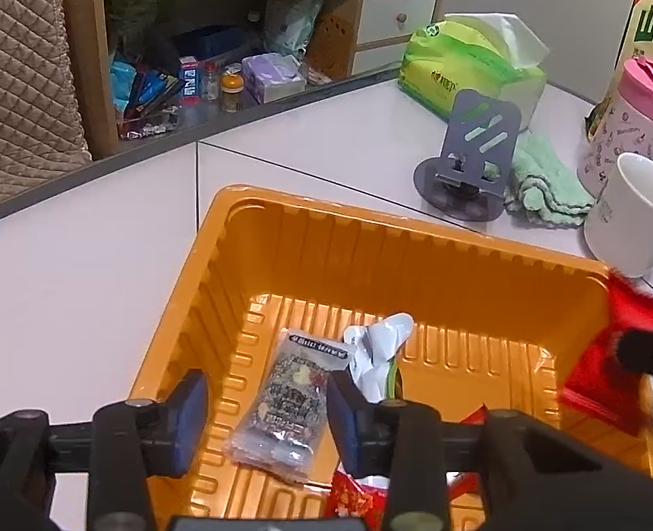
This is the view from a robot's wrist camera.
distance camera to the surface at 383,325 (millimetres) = 297
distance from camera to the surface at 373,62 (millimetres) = 1192
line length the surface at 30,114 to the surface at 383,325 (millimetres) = 860
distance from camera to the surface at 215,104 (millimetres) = 1021
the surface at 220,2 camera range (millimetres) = 1178
